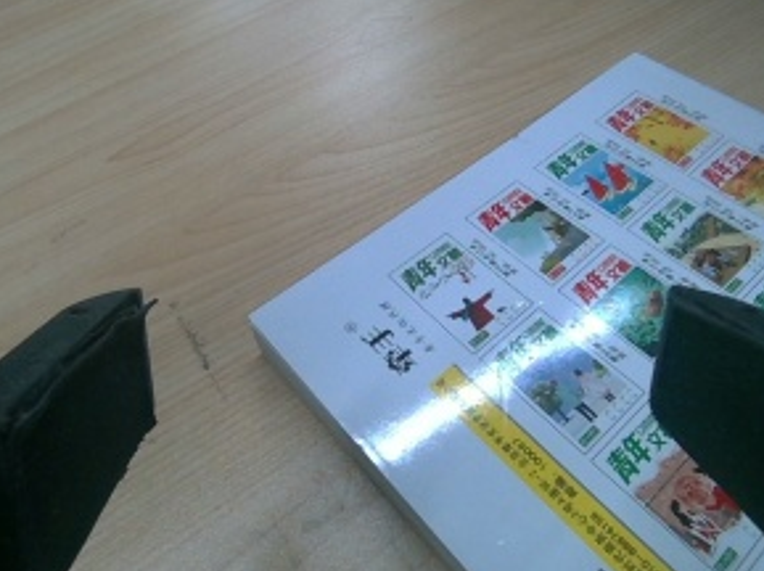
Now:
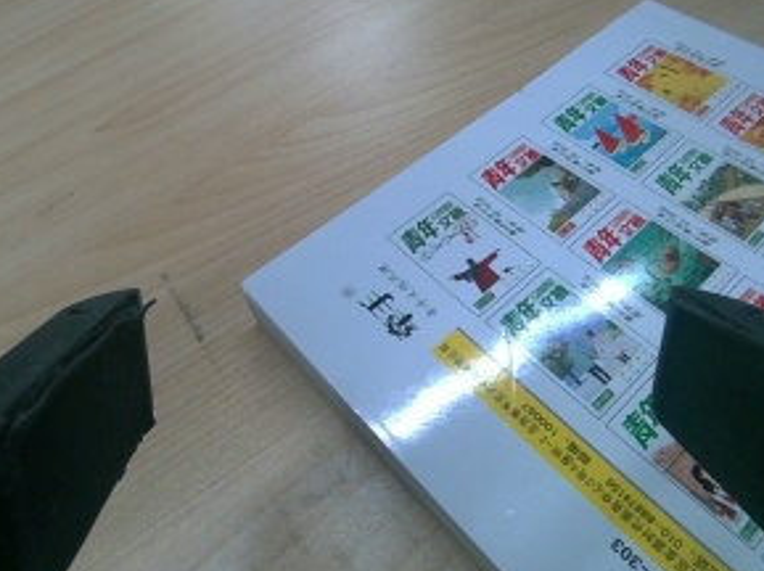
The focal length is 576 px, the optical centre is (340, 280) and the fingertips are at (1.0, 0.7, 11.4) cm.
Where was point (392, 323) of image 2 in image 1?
[392, 358]
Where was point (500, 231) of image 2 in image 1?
[495, 272]
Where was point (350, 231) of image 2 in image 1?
[353, 268]
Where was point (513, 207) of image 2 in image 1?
[508, 250]
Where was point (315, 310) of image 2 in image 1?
[319, 343]
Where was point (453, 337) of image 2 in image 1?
[449, 373]
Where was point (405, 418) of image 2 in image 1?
[403, 449]
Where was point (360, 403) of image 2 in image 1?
[360, 432]
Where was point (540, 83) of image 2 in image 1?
[534, 129]
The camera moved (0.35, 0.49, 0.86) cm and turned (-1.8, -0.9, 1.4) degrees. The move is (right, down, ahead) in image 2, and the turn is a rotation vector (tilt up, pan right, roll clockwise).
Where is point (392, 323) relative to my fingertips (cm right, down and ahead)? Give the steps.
Same point in image 1: (392, 358)
Lens distortion: small
With the camera's turn undone = (392, 358) rotated by (1.8, 0.9, -1.4) degrees = (403, 338)
Disparity in y = 338 − 323 = 15 px
Pixels from centre = 338 − 280 = 58 px
Depth = (focal length × move down − pixels from centre × move ahead) / disparity = (576 × 0.49 − 58 × 0.86) / 15 = (282.24 − 49.88) / 15 = 232.36 / 15 = 15.5 cm
Right of the camera = (x − centre x) × depth / focal length = (392 − 340) × 15.5 / 576 = 1.4 cm
Down from the camera = (y − centre y) × depth / focal length = (323 − 280) × 15.5 / 576 = 1.2 cm
From the fingertips = (right, down, depth) − fingertips = (1.4, 1.2, 15.5) − (1.0, 0.7, 11.4) = (0.4, 0.5, 4.1) cm
Between the fingers? no
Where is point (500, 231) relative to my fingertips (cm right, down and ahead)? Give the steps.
Same point in image 1: (495, 272)
Lens distortion: small
With the camera's turn undone = (495, 272) rotated by (1.8, 0.9, -1.4) degrees = (504, 250)
Disparity in y = 250 − 231 = 19 px
Pixels from centre = 250 − 280 = -30 px
Depth = (focal length × move down − pixels from centre × move ahead) / disparity = (576 × 0.49 − (-30) × 0.86) / 19 = (282.24 − (-25.8)) / 19 = 308.04 / 19 = 16.2 cm
Right of the camera = (x − centre x) × depth / focal length = (500 − 340) × 16.2 / 576 = 4.5 cm
Down from the camera = (y − centre y) × depth / focal length = (231 − 280) × 16.2 / 576 = -1.4 cm
From the fingertips = (right, down, depth) − fingertips = (4.5, -1.4, 16.2) − (1.0, 0.7, 11.4) = (3.5, -2.1, 4.8) cm
Between the fingers? no
